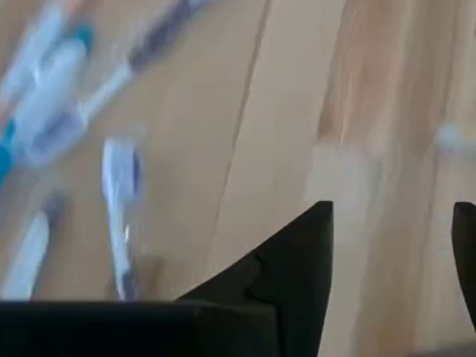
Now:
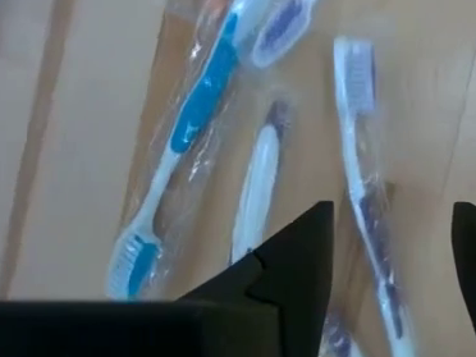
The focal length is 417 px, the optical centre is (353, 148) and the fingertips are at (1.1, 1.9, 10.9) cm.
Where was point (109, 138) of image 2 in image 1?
out of view
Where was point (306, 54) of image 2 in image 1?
[80, 154]
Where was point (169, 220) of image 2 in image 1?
out of view
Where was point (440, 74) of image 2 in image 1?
[200, 170]
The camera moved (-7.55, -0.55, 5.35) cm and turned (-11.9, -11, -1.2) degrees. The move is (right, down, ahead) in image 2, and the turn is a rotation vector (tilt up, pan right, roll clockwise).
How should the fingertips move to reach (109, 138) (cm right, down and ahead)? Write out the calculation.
Same point in image 1: out of view, so can't triangulate
Depth ≈ 17.0 cm
Right of the camera ≈ -10.1 cm
Down from the camera ≈ -0.4 cm
From the fingertips = (right, down, depth) - fingertips = (-10.1, -0.4, 17.0) - (1.1, 1.9, 10.9) = (-11.2, -2.3, 6.1) cm
Between the fingers? no
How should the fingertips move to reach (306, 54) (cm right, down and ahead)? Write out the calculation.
Same point in image 1: (80, 154)
Lens distortion: small
Without the rotation = (80, 154) rotated by (11.9, 11, 1.2) degrees = (180, 65)
Parallax in x = 180 - 306 = -126 px
Pixels from centre = 180 - 353 = -173 px
Depth = (focal length * move right - pixels from centre * move ahead) / parallax = (417 * (-7.55) - (-173) * 5.35) / (-126) = (-3148.35 - (-925.55)) / (-126) = -2222.8 / (-126) = 17.6 cm
Right of the camera = (x - centre x) * depth / focal length = (306 - 353) * 17.6 / 417 = -2.0 cm
Down from the camera = (y - centre y) * depth / focal length = (54 - 148) * 17.6 / 417 = -4.0 cm
From the fingertips = (right, down, depth) - fingertips = (-2.0, -4.0, 17.6) - (1.1, 1.9, 10.9) = (-3.1, -5.9, 6.7) cm
Between the fingers? no
